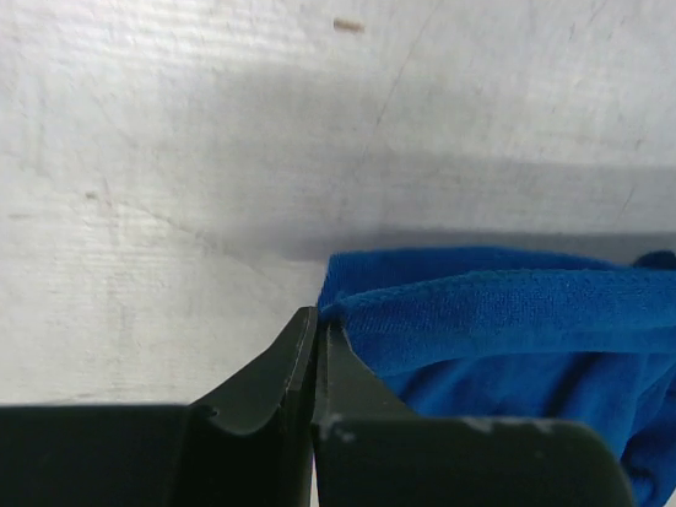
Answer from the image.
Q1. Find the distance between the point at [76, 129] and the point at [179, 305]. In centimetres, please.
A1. 8.4 centimetres

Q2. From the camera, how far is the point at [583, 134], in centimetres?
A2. 22.2 centimetres

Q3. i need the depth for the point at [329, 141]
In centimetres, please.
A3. 20.5 centimetres

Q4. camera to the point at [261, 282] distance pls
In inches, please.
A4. 8.7 inches

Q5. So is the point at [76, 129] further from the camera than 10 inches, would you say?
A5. No

